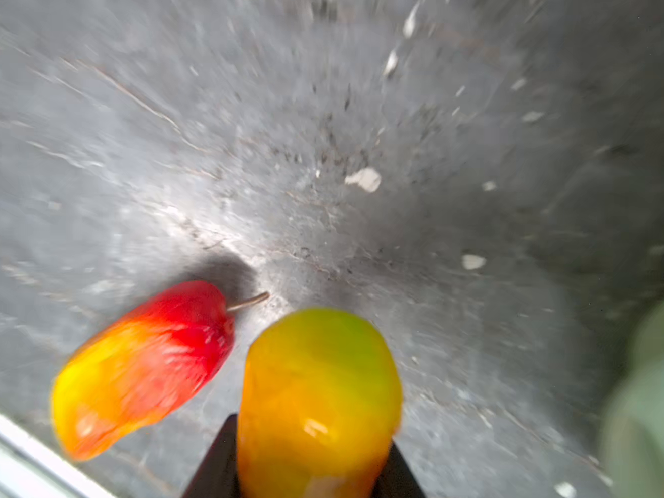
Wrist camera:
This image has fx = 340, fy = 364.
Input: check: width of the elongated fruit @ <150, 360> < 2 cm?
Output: no
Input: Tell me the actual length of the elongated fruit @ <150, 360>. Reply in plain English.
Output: Looks like 8.0 cm.
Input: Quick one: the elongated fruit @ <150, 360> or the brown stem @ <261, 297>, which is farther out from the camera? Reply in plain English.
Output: The brown stem.
